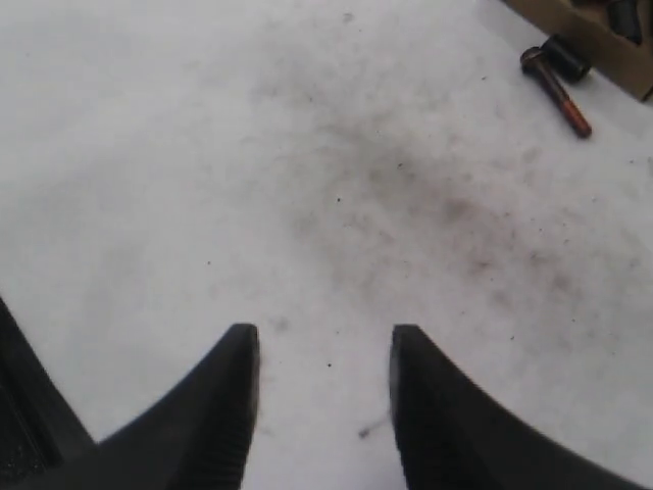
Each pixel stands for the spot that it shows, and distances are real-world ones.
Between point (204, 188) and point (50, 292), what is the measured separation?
12.0cm

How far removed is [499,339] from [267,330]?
0.459 feet

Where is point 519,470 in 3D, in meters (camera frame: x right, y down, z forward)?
(0.025, 0.031, 0.064)

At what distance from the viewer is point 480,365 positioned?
29.4 centimetres

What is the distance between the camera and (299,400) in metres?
0.294

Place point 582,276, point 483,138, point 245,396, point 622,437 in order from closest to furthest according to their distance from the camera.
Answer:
1. point 245,396
2. point 622,437
3. point 582,276
4. point 483,138

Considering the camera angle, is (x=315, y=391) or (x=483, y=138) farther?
(x=483, y=138)

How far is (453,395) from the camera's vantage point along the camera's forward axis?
8.5 cm

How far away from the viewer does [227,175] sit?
359 mm

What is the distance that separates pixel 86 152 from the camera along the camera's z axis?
0.374 m

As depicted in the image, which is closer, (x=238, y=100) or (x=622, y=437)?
(x=622, y=437)

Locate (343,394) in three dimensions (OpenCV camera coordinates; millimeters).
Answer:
(10, 100, 293)

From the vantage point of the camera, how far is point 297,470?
0.916ft

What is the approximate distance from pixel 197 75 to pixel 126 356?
0.218m

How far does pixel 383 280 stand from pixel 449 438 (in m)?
0.245

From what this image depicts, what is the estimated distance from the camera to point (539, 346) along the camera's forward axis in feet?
0.971

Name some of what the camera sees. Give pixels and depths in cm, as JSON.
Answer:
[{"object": "cardboard box", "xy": [572, 27], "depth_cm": 36.7}, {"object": "loose bolt", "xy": [555, 93], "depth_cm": 35.6}, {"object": "white tabletop", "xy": [204, 152], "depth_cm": 36.8}, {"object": "black sleeve", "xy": [563, 56], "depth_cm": 36.1}]

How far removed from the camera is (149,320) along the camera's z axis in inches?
12.58
